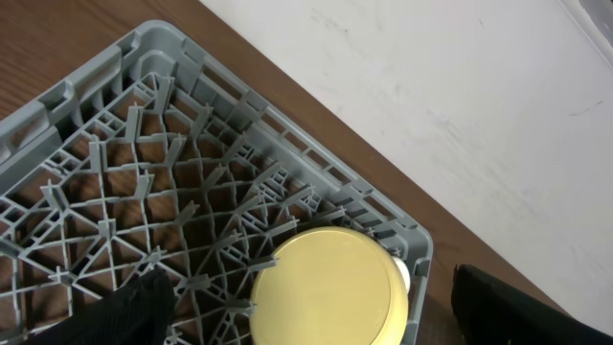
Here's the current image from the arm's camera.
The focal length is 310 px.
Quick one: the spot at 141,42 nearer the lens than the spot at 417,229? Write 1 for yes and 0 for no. 1
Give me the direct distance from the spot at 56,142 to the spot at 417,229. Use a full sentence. The spot at 417,229 lies at a distance from the spot at 56,142 of about 18.8 inches.
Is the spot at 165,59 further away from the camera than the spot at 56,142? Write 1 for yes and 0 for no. 1
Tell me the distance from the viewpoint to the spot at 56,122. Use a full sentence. The range from the camera to the spot at 56,122 is 12.4 inches.
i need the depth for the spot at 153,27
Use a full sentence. Measured from the camera, the spot at 153,27 is 14.1 inches away.
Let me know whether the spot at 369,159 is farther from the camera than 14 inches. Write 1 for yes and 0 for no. 1
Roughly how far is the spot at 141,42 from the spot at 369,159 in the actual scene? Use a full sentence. The Euclidean distance from the spot at 141,42 to the spot at 369,159 measures 16.6 inches.
